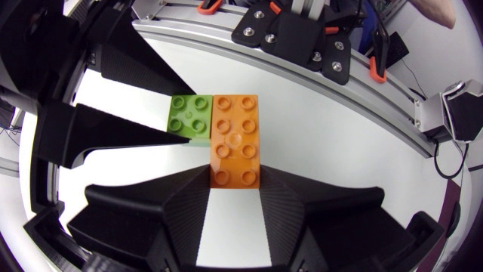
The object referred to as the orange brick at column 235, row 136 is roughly 6 cm long.
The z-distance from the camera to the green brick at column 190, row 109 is 12 cm.
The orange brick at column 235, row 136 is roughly 3 cm across.
